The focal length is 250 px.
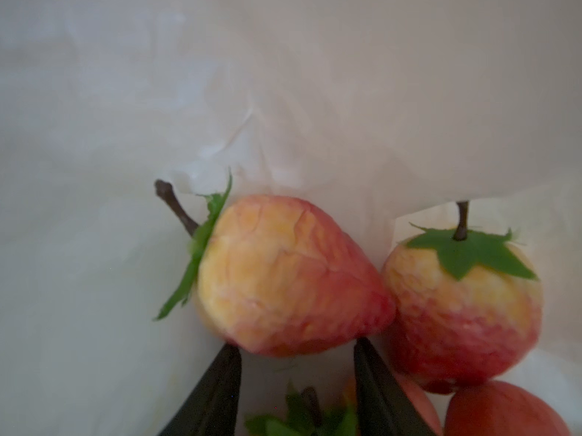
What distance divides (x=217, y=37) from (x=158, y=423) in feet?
0.526

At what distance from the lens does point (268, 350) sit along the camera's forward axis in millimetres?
76

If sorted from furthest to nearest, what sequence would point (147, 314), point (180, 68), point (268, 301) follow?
point (180, 68), point (147, 314), point (268, 301)

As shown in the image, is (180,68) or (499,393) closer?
(499,393)

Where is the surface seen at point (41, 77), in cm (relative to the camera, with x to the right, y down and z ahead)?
(-9.7, -5.2, 9.8)

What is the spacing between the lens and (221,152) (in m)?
0.117

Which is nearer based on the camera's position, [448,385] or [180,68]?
[448,385]

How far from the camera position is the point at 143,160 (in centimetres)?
10.5

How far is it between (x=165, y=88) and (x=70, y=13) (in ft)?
0.148

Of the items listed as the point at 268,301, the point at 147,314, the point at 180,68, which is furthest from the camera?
the point at 180,68

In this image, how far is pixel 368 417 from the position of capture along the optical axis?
76 millimetres

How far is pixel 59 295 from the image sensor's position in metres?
0.089

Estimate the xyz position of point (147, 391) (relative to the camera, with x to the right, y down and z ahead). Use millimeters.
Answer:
(-52, 58, 93)

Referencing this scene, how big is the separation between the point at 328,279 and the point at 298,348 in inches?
0.85

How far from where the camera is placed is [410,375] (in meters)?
0.097

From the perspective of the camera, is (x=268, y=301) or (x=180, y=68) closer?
(x=268, y=301)

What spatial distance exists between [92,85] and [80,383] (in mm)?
105

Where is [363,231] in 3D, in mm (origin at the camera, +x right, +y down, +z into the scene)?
(40, 7, 136)

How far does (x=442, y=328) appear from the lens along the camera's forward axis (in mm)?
87

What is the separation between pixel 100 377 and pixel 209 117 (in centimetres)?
10.4

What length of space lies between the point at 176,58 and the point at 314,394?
15.7cm

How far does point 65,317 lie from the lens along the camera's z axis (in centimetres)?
8.9

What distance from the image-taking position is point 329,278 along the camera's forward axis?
0.260ft
